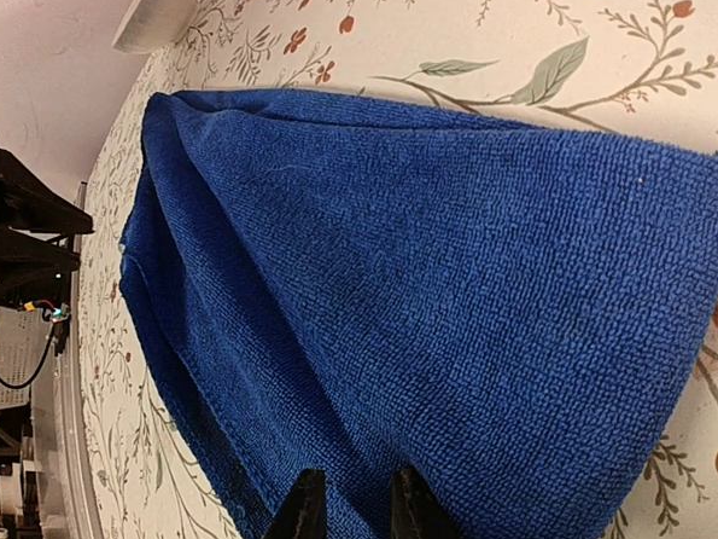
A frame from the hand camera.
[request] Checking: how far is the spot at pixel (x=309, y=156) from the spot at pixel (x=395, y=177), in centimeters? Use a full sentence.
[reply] Going straight from the spot at pixel (x=309, y=156) to the spot at pixel (x=395, y=177) covers 3.9 cm.
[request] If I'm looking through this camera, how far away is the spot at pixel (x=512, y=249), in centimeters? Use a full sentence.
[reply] The spot at pixel (x=512, y=249) appears at a camera distance of 8.4 cm.
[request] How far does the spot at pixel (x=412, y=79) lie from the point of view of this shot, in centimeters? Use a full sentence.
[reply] The spot at pixel (x=412, y=79) sits 12.9 cm from the camera.
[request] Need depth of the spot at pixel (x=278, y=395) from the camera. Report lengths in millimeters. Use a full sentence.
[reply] The spot at pixel (x=278, y=395) lies at roughly 116 mm from the camera.
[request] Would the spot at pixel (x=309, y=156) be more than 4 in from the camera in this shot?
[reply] yes
